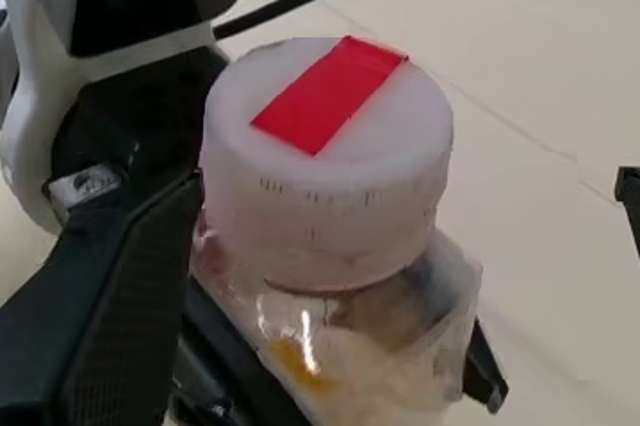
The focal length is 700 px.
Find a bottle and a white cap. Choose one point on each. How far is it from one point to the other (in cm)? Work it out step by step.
Bottle: pixel (320, 252), depth ≈ 11.1 cm
White cap: pixel (336, 220), depth ≈ 10.7 cm
Difference across the image ≈ 0.6 cm
Depth difference = 11.1 - 10.7 = 0.4 cm
Total distance = √(difference across the image² + depth difference²) = √(0.6² + 0.4²) = 0.7 cm
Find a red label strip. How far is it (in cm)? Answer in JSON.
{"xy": [327, 95], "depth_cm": 11.7}
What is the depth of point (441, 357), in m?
0.130
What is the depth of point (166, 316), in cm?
8.4
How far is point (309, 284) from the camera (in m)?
0.116
